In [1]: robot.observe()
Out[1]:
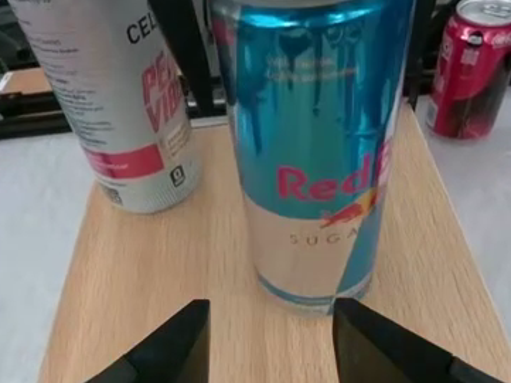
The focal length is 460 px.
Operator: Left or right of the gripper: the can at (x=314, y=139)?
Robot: right
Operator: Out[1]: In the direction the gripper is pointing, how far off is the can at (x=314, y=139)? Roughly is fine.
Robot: around 31 mm
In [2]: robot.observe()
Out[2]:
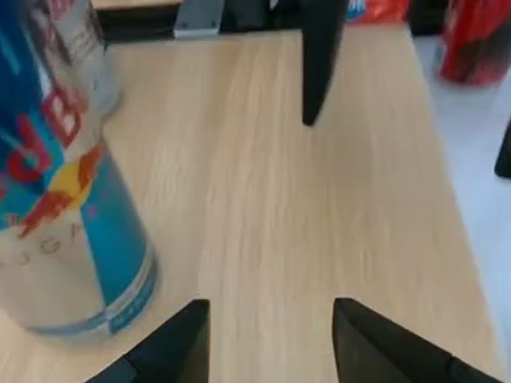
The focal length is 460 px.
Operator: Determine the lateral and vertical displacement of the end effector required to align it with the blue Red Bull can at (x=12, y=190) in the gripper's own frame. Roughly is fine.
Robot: 55 mm to the left; 32 mm up
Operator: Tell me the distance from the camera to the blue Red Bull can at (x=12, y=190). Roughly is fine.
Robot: around 96 mm
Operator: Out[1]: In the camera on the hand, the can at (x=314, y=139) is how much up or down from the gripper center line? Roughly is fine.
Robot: 37 mm up
